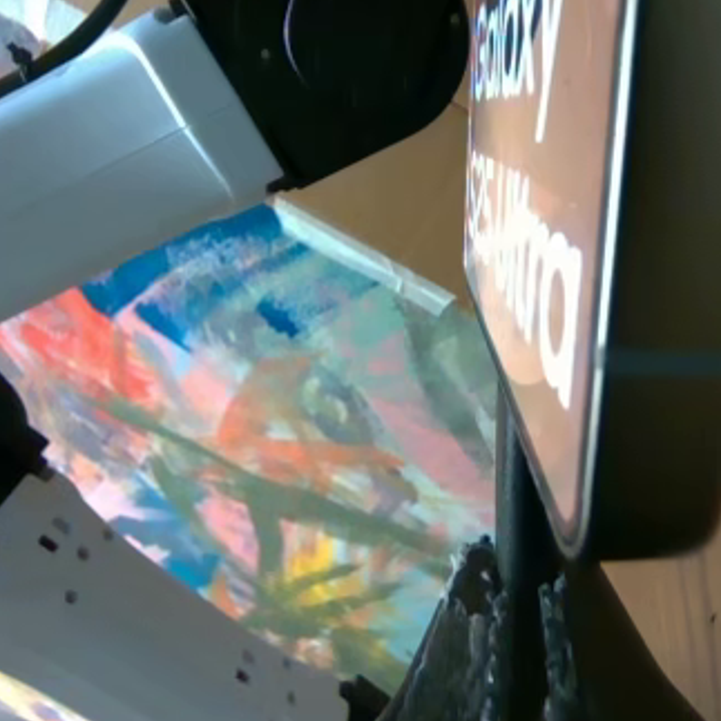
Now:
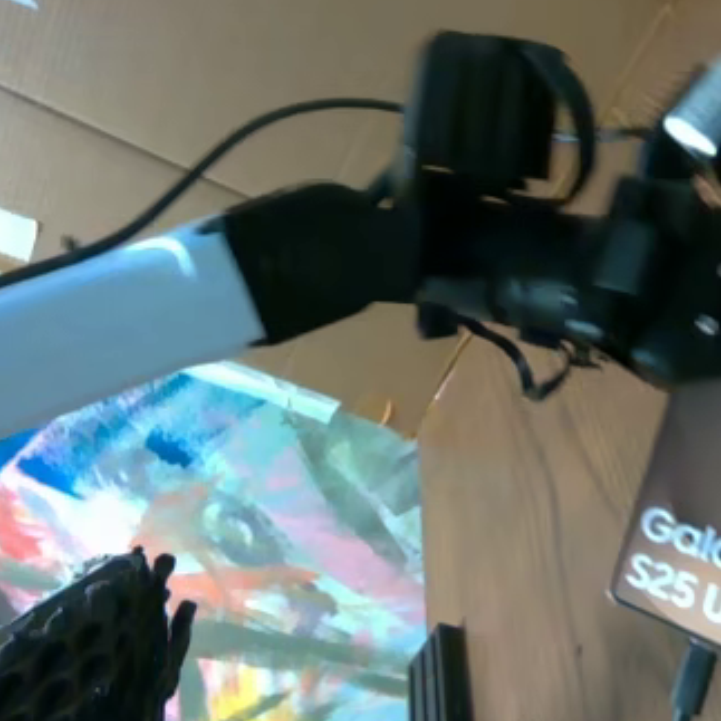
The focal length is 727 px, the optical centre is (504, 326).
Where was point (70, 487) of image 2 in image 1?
[181, 339]
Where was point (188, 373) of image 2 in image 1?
[304, 243]
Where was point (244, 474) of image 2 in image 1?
[348, 353]
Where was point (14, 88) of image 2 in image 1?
out of view
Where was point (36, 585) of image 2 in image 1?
[142, 426]
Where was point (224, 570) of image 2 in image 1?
[315, 442]
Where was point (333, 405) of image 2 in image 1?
[447, 298]
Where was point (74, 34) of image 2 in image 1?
out of view
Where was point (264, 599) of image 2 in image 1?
[349, 476]
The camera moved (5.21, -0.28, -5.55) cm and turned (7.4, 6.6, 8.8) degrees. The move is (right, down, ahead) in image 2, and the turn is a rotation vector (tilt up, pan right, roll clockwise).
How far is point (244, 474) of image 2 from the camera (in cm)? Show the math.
Same point in image 1: (348, 353)
Lens distortion: small
With the camera's turn undone = (348, 353) rotated by (-7.4, -6.6, -8.8) degrees = (269, 482)
Disparity in x = 269 - 244 = 25 px
Pixels from centre = 269 - 504 = -235 px
Depth = (focal length × move right - pixels from centre × move ahead) / disparity = (727 × 5.21 - (-235) × (-5.55)) / 25 = (3787.67 - 1304.25) / 25 = 2483.42 / 25 = 99.3 cm
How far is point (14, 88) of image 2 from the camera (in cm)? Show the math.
Same point in image 1: out of view, so can't triangulate
Depth ≈ 72.8 cm
